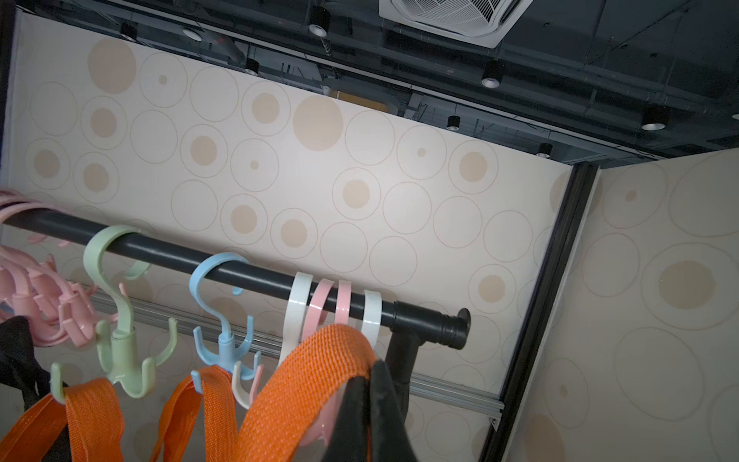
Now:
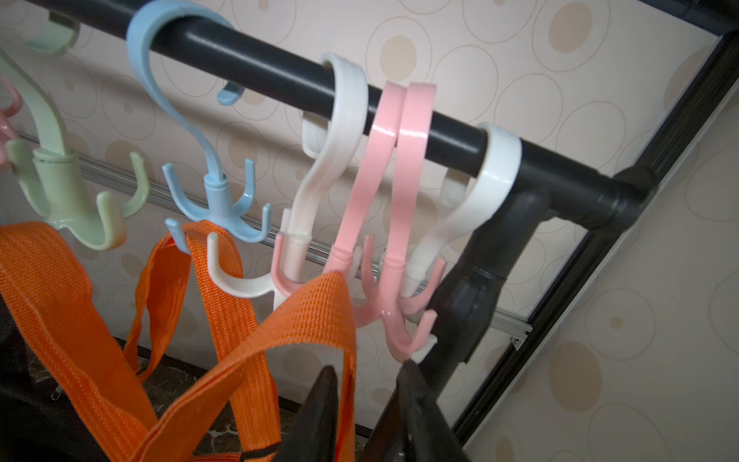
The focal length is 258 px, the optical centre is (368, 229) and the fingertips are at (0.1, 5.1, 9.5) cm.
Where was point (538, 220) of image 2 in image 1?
[416, 346]
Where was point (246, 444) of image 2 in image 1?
out of view
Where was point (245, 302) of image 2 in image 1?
[234, 433]
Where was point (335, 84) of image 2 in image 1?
[292, 285]
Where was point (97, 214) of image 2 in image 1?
[140, 372]
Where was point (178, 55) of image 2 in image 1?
[214, 278]
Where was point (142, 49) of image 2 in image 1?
[198, 283]
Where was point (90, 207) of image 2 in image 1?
[137, 365]
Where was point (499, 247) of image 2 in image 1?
[399, 365]
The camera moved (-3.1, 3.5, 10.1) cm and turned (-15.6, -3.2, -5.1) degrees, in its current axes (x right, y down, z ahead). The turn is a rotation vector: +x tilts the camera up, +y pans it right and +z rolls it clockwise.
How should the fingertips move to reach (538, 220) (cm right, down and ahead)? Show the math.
In image 1: (416, 346)
Lens distortion: small
Corrected for the turn = (416, 346) rotated by (15.6, 3.2, 5.1) degrees = (420, 274)
Parallax in x = 420 - 538 = -118 px
Pixels from centre = 420 - 368 = 52 px
Depth = (focal length * move right - pixels from centre * move ahead) / parallax = (258 * (-3.1) - 52 * 10.1) / (-118) = (-799.8 - 525.2) / (-118) = -1325 / (-118) = 11.2 cm
Right of the camera = (x - centre x) * depth / focal length = (538 - 368) * 11.2 / 258 = 7.4 cm
Down from the camera = (y - centre y) * depth / focal length = (220 - 229) * 11.2 / 258 = -0.4 cm
From the fingertips = (right, down, depth) - fingertips = (7.4, -0.4, 11.2) - (0.1, 5.1, 9.5) = (7.3, -5.5, 1.7) cm
If I closed now, would that point be between the fingertips? no
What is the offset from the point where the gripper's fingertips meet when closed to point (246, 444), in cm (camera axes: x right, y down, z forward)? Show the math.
In image 1: out of view, so can't triangulate
Depth ≈ 18.7 cm
Right of the camera ≈ -8.8 cm
Down from the camera ≈ 14.5 cm
From the fingertips = (right, down, depth) - fingertips = (-8.8, 14.5, 18.7) - (0.1, 5.1, 9.5) = (-8.9, 9.4, 9.2) cm
If I closed now, would that point be between the fingertips? no
